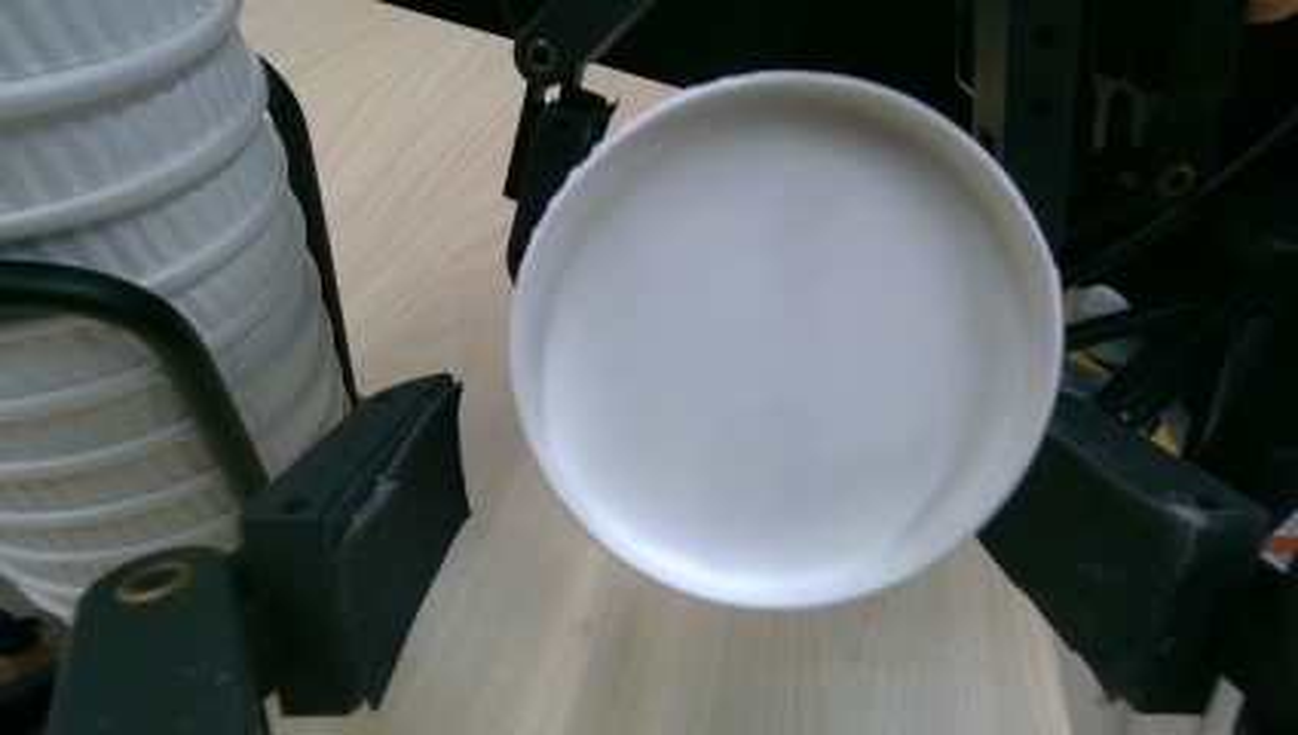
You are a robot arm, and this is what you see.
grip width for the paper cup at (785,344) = 5.6 cm
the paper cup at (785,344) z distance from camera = 7.3 cm
